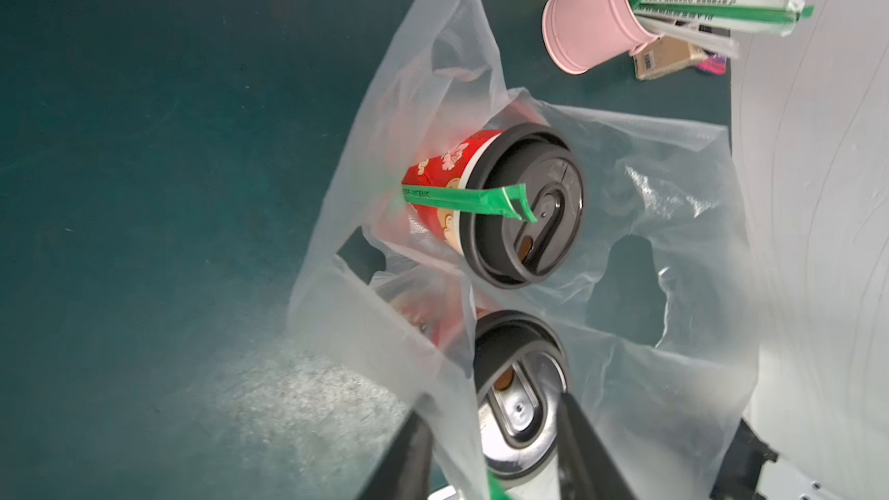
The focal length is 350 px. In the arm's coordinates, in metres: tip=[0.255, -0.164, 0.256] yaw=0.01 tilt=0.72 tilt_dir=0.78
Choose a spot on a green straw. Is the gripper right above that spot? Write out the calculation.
Green straw: at (470, 200)
Going straight down, the gripper lands at: (345, 287)
Gap right in the picture ≈ 0.029 m
Gap up in the picture ≈ 0.061 m
Picture right, in the arm's axes = (cos(yaw), sin(yaw)) = (cos(0.01), sin(0.01)) = (1.000, 0.010)
Picture up, in the arm's axes = (-sin(yaw), cos(yaw)) = (-0.010, 1.000)
Move = gap right × picture right + gap up × picture up = 0.029 × (1.000, 0.010) + 0.061 × (-0.010, 1.000) = (0.028, 0.061) m
Goal = tip + move = (0.255, -0.164) + (0.028, 0.061) = (0.283, -0.103) m
Distance to move = √(0.028² + 0.061²) = 0.067 m
Lined up (within 0.02 m)? 0.067 ≥ 0.02, so no
